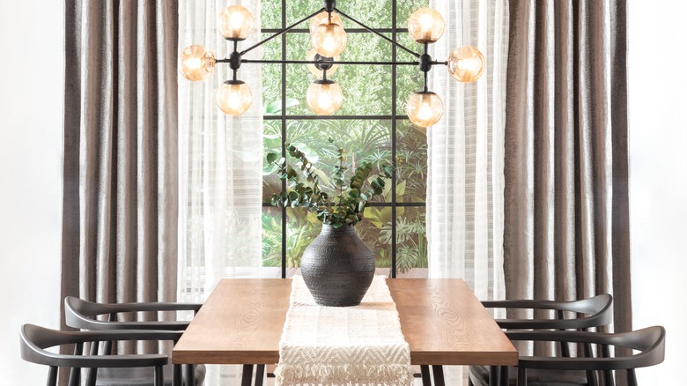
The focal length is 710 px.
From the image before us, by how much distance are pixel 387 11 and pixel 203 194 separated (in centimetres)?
376

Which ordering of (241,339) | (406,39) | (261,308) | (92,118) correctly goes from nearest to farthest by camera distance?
(241,339)
(261,308)
(92,118)
(406,39)

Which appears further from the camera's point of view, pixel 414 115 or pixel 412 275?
pixel 412 275

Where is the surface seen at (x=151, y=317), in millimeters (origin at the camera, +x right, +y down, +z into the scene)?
(-915, 595, 3402)

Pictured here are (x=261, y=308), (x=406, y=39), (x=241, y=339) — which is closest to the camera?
(x=241, y=339)

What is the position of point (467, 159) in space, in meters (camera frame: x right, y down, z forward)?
(0.60, -0.16, 3.44)

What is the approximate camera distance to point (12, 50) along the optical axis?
11.1ft

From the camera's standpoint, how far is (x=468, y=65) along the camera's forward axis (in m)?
2.13

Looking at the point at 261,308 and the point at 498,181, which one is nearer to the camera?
the point at 261,308

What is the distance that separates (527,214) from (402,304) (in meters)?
1.10

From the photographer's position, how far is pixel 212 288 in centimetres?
340

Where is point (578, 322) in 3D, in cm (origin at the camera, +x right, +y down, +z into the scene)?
(87, 48, 264)

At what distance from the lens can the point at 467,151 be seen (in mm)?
3432

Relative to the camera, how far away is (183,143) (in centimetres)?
337

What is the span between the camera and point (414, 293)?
2.75m

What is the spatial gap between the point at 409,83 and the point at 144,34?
12.0ft

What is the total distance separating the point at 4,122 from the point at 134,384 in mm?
1625

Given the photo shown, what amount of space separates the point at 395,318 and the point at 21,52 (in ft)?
7.58

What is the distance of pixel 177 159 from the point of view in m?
3.42

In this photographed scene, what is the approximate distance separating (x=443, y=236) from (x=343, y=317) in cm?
123

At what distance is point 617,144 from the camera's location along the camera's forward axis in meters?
3.48

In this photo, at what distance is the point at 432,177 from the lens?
342 centimetres

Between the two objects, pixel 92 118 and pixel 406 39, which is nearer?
pixel 92 118
